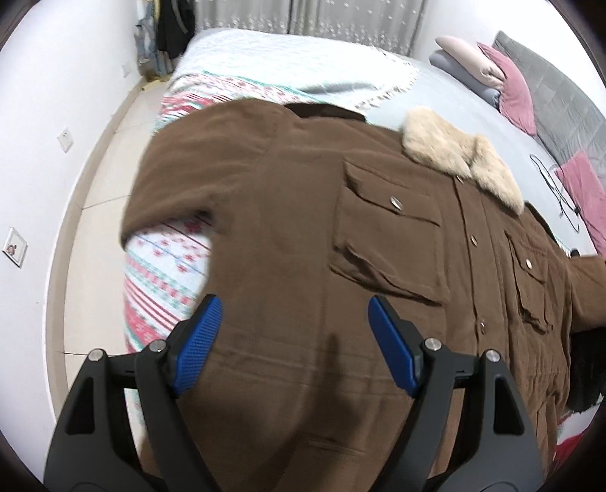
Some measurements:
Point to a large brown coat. <288, 235>
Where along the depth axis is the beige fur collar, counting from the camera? Approx. 10.2 in
